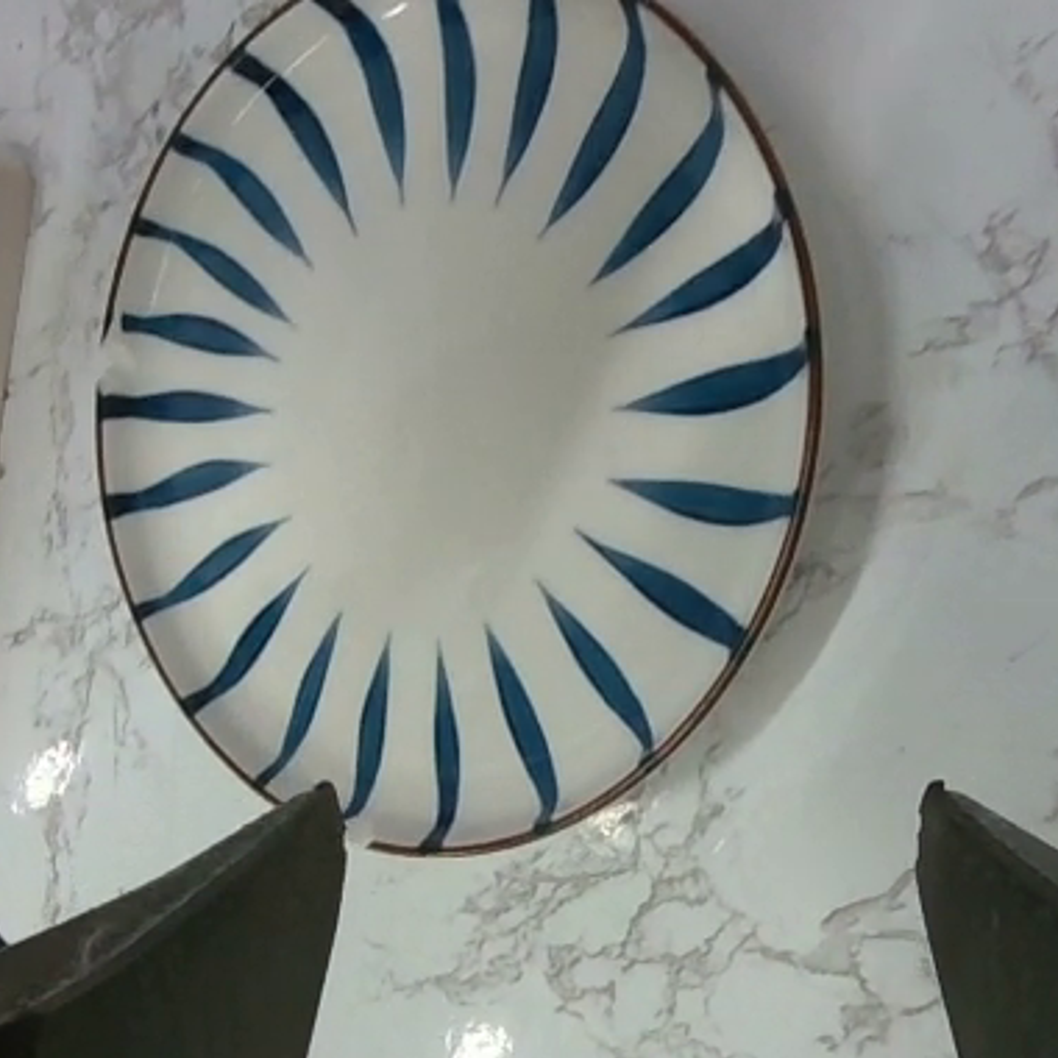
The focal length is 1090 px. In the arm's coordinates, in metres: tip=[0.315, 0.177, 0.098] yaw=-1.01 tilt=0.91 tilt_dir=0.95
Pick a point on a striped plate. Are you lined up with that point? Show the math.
Striped plate: pixel (460, 396)
Spot straight below the gripper: (823, 751)
Gap right in the picture ≈ -0.089 m
Gap up in the picture ≈ 0.083 m
Picture right, in the arm's axes = (cos(yaw), sin(yaw)) = (cos(-1.01), sin(-1.01)) = (0.532, -0.847)
Picture up, in the arm's axes = (-sin(yaw), cos(yaw)) = (0.847, 0.532)
Move = gap right × picture right + gap up × picture up = -0.089 × (0.532, -0.847) + 0.083 × (0.847, 0.532) = (0.023, 0.120) m
New position = tip + move = (0.315, 0.177) + (0.023, 0.120) = (0.338, 0.297) m
Length of the move = √(0.023² + 0.120²) = 0.122 m
Lined up (within 0.02 m)? 0.122 ≥ 0.02, so no
